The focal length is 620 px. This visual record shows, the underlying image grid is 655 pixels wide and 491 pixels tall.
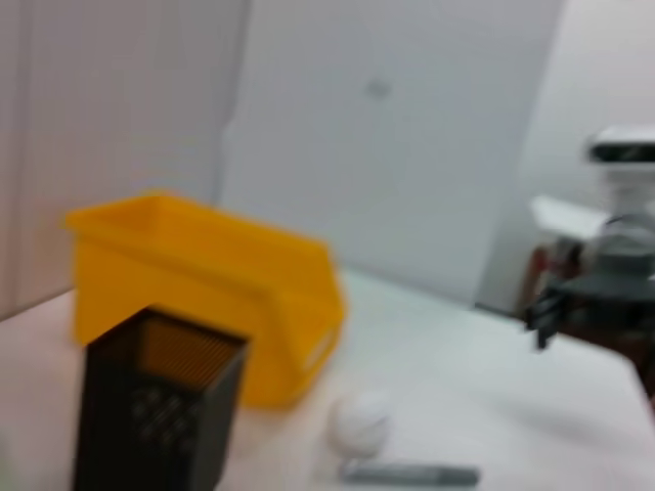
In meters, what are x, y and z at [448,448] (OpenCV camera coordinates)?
(0.107, 0.167, 0.523)

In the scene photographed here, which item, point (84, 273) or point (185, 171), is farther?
point (185, 171)

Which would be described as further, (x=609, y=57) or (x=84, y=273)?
(x=609, y=57)

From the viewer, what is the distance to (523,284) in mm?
2831

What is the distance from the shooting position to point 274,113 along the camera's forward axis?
88.4 cm

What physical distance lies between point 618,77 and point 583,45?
0.623 ft

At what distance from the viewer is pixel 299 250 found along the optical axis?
58.5 centimetres

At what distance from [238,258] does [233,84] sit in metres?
0.37

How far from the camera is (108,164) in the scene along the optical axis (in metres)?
0.64

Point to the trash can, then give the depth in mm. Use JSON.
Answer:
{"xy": [205, 286], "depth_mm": 479}

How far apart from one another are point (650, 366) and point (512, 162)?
210.0 cm

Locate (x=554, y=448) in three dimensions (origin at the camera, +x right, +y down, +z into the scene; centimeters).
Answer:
(20.8, 17.9, 56.1)

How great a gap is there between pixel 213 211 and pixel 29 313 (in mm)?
191

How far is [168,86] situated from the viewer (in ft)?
2.34

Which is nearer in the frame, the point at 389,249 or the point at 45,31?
the point at 45,31

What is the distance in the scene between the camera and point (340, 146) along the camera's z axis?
87.2 cm

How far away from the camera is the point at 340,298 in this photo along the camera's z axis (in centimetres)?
59.0

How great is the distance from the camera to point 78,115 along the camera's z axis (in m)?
0.57
